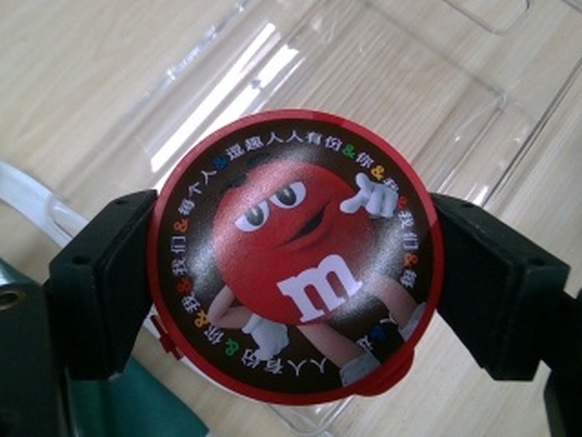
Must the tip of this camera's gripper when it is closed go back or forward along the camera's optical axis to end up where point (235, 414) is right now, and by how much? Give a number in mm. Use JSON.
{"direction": "forward", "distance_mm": 121}

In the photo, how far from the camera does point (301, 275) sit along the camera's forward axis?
0.261 ft

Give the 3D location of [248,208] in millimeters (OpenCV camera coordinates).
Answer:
(-9, -2, 82)

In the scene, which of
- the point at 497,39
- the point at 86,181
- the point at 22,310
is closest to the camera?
the point at 22,310

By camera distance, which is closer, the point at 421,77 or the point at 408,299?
the point at 408,299

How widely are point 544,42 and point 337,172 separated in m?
0.31

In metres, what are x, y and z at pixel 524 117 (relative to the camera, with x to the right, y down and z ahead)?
(0.166, -0.072, 0.291)

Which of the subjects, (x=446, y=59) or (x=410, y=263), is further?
(x=446, y=59)

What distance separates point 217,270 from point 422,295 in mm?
42

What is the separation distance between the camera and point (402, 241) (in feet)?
0.27

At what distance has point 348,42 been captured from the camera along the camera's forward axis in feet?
0.96

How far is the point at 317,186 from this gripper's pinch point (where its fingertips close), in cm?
3.0

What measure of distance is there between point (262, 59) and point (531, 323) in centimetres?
25.7

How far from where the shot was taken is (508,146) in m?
0.29

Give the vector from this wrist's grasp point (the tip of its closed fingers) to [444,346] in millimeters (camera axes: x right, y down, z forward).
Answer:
(94, 78, 141)

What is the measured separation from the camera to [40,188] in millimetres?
247

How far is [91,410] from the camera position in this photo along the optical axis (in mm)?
195

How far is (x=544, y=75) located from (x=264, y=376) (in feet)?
1.06

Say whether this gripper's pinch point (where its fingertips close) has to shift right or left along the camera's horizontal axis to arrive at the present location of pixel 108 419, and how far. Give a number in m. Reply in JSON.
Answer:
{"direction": "left", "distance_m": 0.097}

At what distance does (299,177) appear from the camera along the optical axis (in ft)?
0.27

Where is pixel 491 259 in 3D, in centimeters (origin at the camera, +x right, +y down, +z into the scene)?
(3.7, 0.8, 7.5)

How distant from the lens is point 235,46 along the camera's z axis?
283mm

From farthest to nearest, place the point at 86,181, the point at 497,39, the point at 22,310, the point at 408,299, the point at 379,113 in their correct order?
1. the point at 497,39
2. the point at 379,113
3. the point at 86,181
4. the point at 408,299
5. the point at 22,310

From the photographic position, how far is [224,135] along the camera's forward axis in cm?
8.5

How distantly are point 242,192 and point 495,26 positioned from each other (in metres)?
0.31

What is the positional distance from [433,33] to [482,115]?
2.83 inches

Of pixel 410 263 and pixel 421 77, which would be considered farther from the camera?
pixel 421 77
